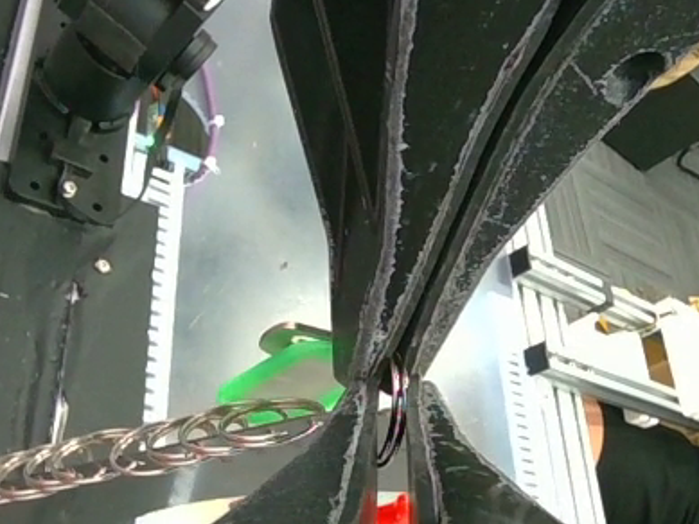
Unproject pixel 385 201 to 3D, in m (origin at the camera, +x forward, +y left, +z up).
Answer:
(0.119, -0.006, 0.009)

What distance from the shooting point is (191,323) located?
1.747 ft

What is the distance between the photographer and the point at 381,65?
0.431 ft

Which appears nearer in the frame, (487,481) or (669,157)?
(487,481)

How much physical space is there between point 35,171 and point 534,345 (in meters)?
0.483

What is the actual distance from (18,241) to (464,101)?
43.4cm

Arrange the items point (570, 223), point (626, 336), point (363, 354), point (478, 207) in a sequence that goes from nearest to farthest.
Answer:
point (478, 207)
point (363, 354)
point (626, 336)
point (570, 223)

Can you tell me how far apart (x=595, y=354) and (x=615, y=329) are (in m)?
0.078

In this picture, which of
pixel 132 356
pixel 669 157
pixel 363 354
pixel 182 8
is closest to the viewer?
pixel 363 354

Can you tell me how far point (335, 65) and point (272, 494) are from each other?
2.92 inches

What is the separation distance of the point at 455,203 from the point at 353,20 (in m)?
0.037

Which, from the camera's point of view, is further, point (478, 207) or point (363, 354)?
point (363, 354)

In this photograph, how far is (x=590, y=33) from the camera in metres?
0.096

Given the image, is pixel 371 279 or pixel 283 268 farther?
pixel 283 268

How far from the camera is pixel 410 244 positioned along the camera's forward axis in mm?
123

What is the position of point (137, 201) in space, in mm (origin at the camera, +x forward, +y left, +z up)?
(547, 145, 41)

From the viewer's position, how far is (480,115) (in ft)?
0.346

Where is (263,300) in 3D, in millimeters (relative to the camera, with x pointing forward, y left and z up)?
(582, 63, -29)

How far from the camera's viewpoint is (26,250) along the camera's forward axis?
481 millimetres

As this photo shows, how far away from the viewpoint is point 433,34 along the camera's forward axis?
9.5 cm

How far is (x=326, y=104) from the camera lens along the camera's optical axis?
0.488 feet

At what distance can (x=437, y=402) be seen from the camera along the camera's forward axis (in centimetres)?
12.4

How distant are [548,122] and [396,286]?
0.123 feet
